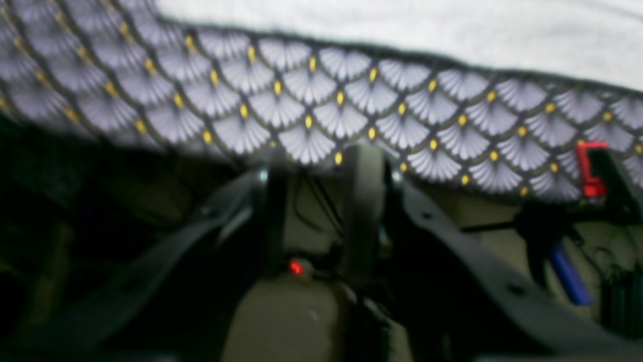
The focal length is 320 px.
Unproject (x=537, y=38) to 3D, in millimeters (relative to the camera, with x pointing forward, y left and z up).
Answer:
(223, -150, 99)

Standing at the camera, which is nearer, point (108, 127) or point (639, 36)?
point (108, 127)

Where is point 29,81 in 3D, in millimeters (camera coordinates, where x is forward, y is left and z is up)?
(187, 173, 59)

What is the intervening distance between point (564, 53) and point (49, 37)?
33.7 centimetres

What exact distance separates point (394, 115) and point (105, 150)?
0.586ft

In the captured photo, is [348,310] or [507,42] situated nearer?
[507,42]

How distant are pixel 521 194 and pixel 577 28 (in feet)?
0.426

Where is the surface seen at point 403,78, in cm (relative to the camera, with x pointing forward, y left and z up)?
(21.1, -5.3, 6.7)

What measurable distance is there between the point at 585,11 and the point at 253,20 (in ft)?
0.772

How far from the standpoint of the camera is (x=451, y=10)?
0.218 m

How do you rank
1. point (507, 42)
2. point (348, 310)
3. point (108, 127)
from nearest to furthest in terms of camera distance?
point (108, 127)
point (507, 42)
point (348, 310)

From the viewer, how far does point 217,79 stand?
0.199m

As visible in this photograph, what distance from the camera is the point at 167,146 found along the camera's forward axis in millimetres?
188

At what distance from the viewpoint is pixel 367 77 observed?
208mm

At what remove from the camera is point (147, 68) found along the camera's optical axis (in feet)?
0.642

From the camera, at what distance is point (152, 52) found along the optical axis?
19.8 centimetres

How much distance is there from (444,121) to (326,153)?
0.081 m

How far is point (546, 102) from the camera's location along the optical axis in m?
0.218

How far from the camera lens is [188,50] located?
0.201 metres

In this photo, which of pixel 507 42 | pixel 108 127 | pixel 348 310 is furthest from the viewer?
pixel 348 310

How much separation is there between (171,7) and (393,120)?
15.8cm

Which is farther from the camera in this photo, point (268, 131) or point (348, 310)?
point (348, 310)

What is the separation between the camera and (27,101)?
0.184 meters
